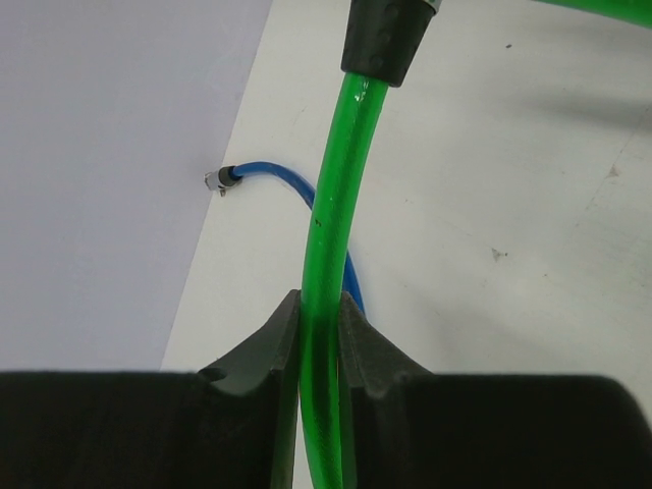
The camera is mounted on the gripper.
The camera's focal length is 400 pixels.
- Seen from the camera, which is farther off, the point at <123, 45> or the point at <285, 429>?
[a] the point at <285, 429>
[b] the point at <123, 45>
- b
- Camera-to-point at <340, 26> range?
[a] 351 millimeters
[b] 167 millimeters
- a
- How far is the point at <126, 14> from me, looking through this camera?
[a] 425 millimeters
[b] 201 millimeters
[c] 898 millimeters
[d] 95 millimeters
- a
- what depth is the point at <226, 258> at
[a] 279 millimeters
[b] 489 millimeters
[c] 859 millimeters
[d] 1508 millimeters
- b
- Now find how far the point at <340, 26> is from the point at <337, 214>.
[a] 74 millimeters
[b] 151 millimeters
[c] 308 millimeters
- c
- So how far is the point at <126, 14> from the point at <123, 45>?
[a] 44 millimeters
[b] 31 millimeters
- b
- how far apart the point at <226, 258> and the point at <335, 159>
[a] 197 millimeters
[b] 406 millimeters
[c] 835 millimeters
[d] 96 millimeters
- b
